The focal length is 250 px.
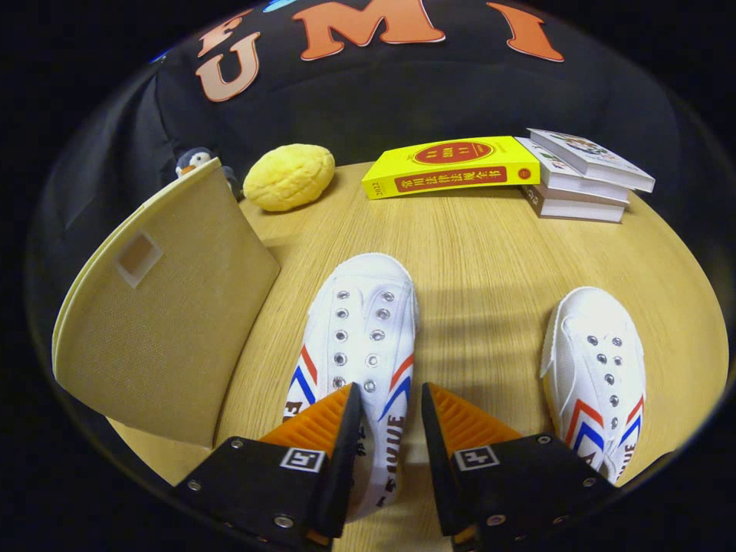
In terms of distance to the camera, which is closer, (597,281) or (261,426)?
(261,426)

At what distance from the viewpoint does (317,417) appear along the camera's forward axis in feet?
0.33

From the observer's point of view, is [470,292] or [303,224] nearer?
[470,292]

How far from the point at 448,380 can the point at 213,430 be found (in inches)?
8.18

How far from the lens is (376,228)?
323 millimetres

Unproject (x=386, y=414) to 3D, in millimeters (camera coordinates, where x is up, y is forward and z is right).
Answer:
(-85, 116, 9)

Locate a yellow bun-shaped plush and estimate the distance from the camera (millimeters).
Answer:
(290,176), 357 millimeters

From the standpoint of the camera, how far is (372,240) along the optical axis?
0.30 meters

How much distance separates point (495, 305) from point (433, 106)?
0.56 meters

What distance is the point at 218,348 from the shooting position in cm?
18.4

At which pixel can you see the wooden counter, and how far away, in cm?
(489, 253), 24.2 cm

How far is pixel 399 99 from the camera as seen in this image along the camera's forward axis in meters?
0.45

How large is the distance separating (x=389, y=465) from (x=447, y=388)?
2.93 inches

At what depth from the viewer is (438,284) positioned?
0.739 ft

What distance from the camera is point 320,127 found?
1.840 feet

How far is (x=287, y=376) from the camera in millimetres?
183

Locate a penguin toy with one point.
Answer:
(194, 161)

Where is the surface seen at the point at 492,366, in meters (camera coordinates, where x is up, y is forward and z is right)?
(-0.073, 0.150, 0.086)

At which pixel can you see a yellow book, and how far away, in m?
(455, 167), 0.296 m

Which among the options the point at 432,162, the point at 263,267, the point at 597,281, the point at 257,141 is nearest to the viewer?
the point at 597,281

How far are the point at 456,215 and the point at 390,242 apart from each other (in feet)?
0.34

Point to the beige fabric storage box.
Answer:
[159,314]
